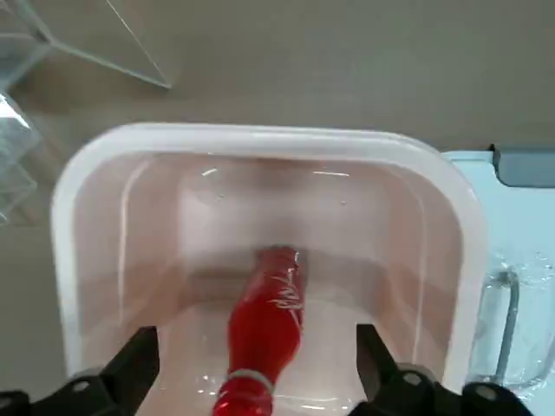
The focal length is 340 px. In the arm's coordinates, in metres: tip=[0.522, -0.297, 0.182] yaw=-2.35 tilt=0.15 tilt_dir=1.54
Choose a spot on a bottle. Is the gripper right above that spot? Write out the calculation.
Bottle: pixel (264, 328)
Going straight down, the gripper lands at: (289, 228)
Error right in the image ~ -0.005 m
Error up in the image ~ -0.028 m
Image right, in the arm's axes = (cos(yaw), sin(yaw)) = (cos(-2.35), sin(-2.35)) = (-0.703, -0.711)
Image up, in the arm's axes = (-sin(yaw), cos(yaw)) = (0.711, -0.703)
Move = error right * image right + error up * image up = -0.005 * (-0.703, -0.711) + (-0.028) * (0.711, -0.703) = (-0.016, 0.023) m
New position = tip + move = (0.522, -0.297) + (-0.016, 0.023) = (0.506, -0.274) m
Distance to move = sqrt((-0.016)**2 + 0.023**2) = 0.028 m
Lined up (within 0.02 m)? 0.028 >= 0.02, so no
